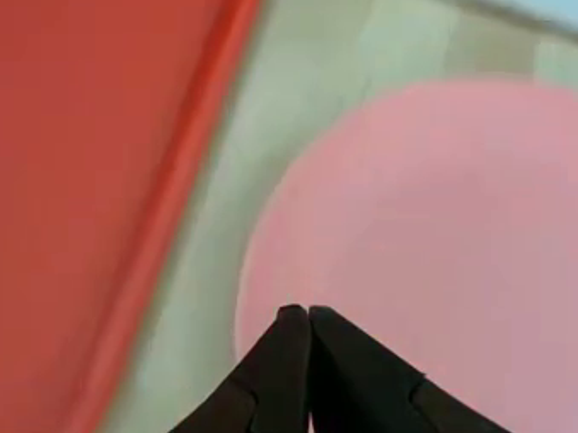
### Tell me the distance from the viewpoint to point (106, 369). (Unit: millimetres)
Around 219 mm

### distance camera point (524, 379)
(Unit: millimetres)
Around 263 mm

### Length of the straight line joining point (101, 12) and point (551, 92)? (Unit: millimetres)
Around 236 mm

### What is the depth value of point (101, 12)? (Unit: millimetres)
Around 282 mm

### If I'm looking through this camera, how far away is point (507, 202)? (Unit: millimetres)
Around 287 mm

